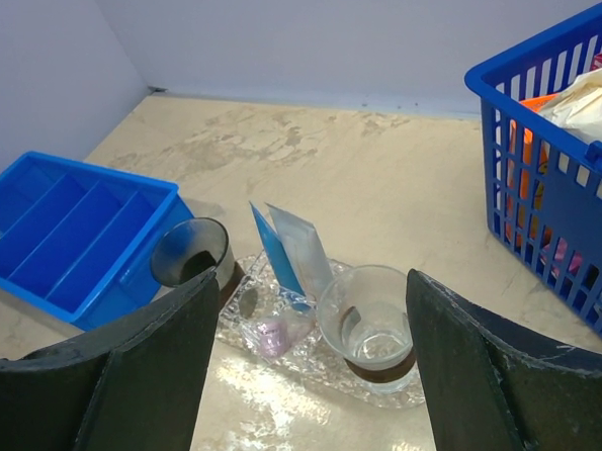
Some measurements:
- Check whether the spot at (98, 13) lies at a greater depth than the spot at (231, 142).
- Yes.
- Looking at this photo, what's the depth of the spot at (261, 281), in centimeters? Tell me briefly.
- Measured from the camera, the spot at (261, 281) is 38.6 centimetres away.
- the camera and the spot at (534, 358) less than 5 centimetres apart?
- No.
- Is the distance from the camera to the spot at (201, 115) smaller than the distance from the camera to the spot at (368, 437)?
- No.
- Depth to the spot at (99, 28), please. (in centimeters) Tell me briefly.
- Relative to the camera, the spot at (99, 28) sits at a depth of 78.6 centimetres.
